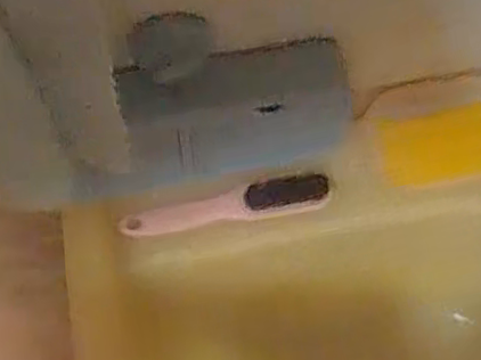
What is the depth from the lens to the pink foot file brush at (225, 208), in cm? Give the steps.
Opposite edges: (119, 226), (333, 186)
Actual size across the view ≈ 19.6 cm
Size in the image = sqrt((333 - 119)^2 + (226 - 186)^2) = 218 px
Focal length ≈ 740 px
Distance from the camera = focal length * actual size / size in the image = 740 * 19.6 / 218 = 66.5 cm
